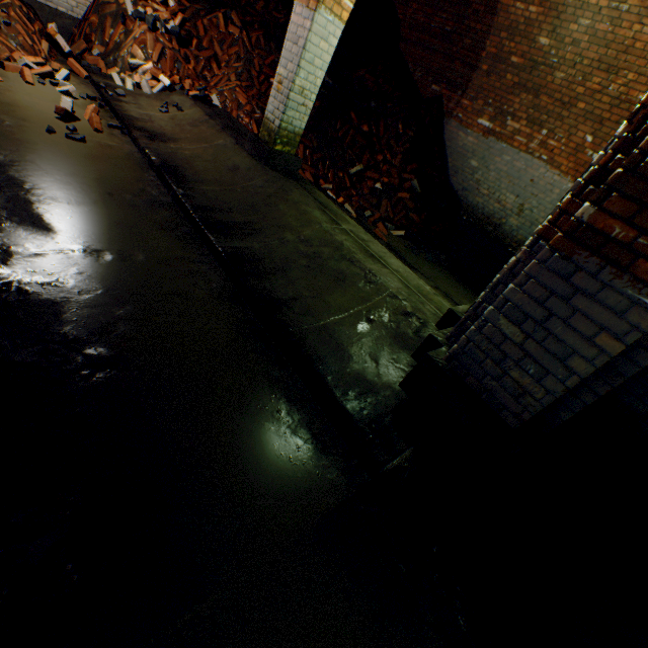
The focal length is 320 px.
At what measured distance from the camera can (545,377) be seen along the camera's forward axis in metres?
2.01

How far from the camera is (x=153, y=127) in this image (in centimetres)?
491

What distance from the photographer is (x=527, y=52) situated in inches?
244

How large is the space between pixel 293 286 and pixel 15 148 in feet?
10.0

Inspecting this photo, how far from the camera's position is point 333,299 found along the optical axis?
320 centimetres

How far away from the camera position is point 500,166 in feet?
23.1

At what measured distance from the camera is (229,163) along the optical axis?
15.2 feet

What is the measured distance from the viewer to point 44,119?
12.8 ft

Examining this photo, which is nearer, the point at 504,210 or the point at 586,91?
the point at 586,91

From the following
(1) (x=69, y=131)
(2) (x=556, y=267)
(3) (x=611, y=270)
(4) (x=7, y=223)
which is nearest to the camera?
(3) (x=611, y=270)

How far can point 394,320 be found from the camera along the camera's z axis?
10.2 ft

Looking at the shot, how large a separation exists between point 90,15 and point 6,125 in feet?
15.6

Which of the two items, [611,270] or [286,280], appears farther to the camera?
[286,280]

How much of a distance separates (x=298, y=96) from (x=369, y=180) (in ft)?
10.3

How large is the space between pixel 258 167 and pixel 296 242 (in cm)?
167

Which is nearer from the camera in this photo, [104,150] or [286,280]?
[286,280]

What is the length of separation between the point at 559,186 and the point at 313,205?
208 inches

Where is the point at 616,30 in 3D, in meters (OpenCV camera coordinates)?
(4.59, -4.61, 5.09)

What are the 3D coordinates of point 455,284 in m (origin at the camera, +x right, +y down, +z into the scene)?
(2.44, -0.74, 6.03)

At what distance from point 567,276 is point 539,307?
223 mm

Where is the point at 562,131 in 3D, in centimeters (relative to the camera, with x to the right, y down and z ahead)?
(454, -368, 618)

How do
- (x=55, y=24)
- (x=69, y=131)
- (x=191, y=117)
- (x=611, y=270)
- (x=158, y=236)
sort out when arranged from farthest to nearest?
1. (x=55, y=24)
2. (x=191, y=117)
3. (x=69, y=131)
4. (x=158, y=236)
5. (x=611, y=270)

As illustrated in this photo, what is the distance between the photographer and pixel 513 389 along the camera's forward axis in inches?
84.4
